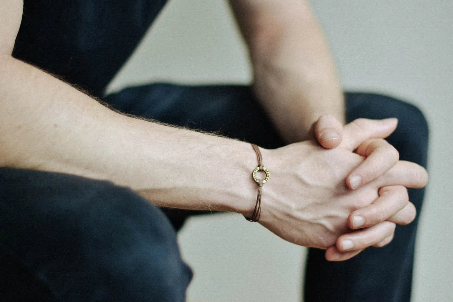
[request] What's the end-to-end length of the bracelet at pixel (260, 185)?
[reply] Somewhere around 2.4 inches.
[request] Depth estimate for the bracelet at pixel (260, 185), please.
[reply] Roughly 18.0 inches from the viewpoint.
